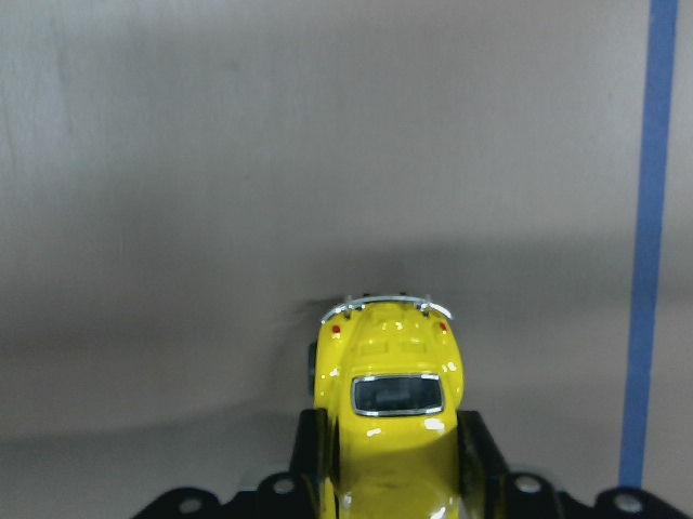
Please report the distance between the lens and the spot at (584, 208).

approx. 0.175 meters

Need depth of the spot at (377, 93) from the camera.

approx. 0.160 meters

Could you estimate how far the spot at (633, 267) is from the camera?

approx. 0.181 meters

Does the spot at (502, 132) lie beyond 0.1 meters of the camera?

yep

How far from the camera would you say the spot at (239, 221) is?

approx. 0.162 meters

